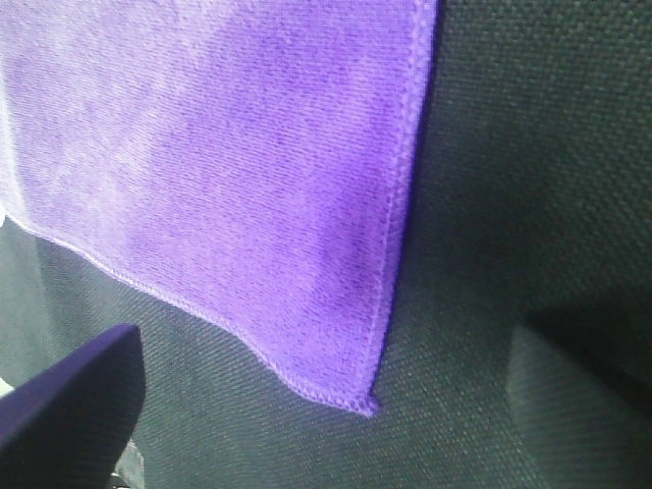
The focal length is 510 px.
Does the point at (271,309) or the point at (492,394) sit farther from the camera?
point at (271,309)

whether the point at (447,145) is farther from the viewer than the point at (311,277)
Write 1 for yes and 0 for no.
0

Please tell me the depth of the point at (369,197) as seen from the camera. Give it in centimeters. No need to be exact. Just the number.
13

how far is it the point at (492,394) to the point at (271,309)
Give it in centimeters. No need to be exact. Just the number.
7

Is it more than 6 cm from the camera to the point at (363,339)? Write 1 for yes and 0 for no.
1

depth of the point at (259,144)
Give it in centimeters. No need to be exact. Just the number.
15

